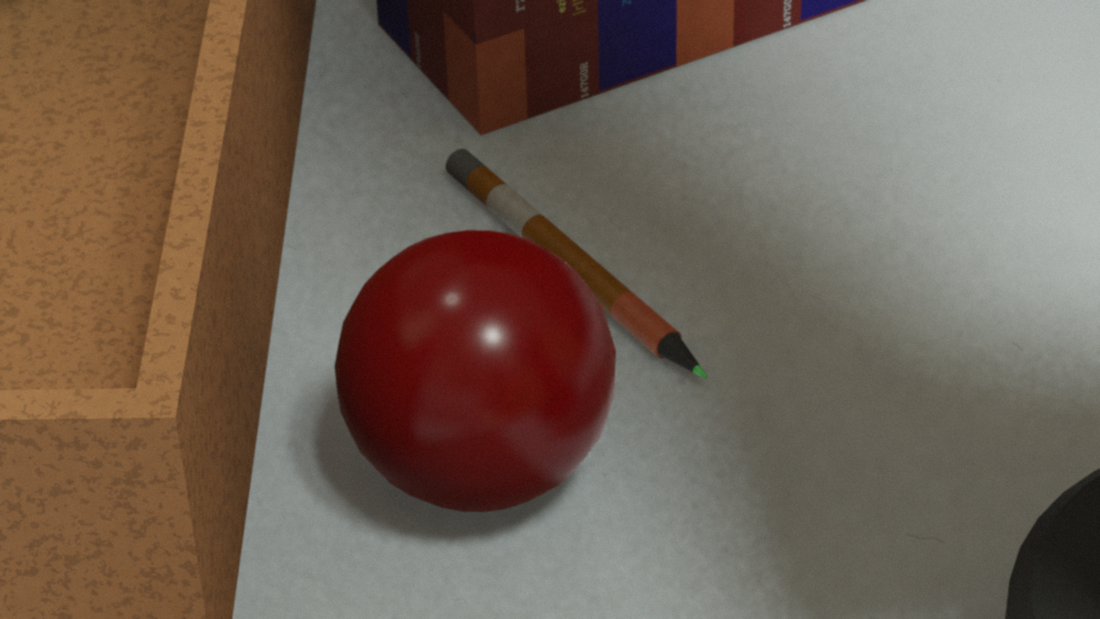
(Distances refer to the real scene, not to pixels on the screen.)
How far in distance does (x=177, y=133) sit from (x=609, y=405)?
0.16 m

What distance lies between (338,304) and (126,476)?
137 millimetres

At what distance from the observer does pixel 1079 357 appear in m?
0.59

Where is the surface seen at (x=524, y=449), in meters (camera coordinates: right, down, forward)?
(-0.005, 0.027, 0.531)

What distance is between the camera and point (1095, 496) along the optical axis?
1.677ft

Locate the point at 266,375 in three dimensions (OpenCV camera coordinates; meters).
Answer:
(-0.062, 0.014, 0.597)

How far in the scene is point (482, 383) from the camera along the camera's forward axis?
0.53 meters

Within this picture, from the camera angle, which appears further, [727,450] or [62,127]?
[62,127]

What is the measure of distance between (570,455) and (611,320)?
0.241 feet

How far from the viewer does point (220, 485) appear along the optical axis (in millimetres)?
527

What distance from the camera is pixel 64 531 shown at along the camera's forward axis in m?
0.49

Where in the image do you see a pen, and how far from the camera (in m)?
[565, 247], 0.617 m

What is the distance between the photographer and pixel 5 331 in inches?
23.85

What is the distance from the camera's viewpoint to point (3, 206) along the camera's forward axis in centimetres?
64.0

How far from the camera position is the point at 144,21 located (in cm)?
69.8

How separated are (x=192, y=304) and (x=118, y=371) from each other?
10.1 cm

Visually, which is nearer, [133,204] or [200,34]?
[133,204]

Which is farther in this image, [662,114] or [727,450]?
[662,114]
